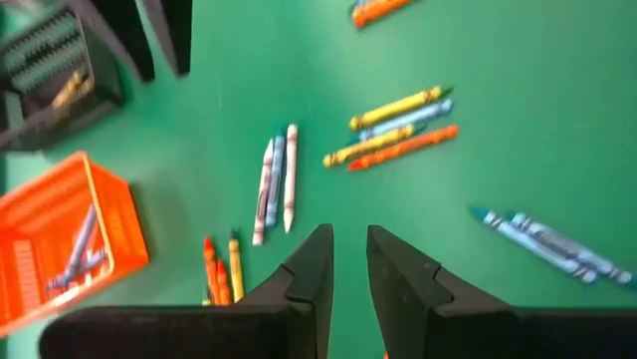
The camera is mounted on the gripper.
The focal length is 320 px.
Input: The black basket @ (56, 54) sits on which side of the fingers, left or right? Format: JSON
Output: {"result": "left"}
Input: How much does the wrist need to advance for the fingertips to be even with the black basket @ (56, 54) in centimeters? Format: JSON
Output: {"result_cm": 29.0}
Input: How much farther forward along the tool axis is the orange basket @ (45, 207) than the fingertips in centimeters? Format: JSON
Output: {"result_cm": 18.9}
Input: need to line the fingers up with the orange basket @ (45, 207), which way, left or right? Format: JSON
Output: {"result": "left"}
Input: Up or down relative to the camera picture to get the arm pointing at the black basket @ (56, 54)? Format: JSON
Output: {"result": "up"}
